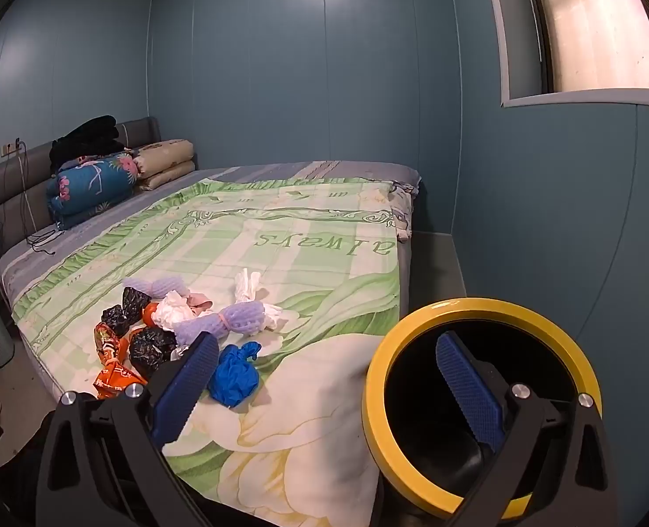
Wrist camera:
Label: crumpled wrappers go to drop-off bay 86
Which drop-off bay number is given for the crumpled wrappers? Bay 86
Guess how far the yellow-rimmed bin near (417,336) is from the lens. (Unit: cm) approximately 29.0cm
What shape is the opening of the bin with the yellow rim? The opening is round.
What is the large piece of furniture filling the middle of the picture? It is a bed covered with a patterned sheet.
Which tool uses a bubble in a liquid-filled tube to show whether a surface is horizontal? A spirit level
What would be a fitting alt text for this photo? A gripper's-eye view of crumpled bags and wrappers piled on a bed, with a bin standing beside it in a blue-walled room.
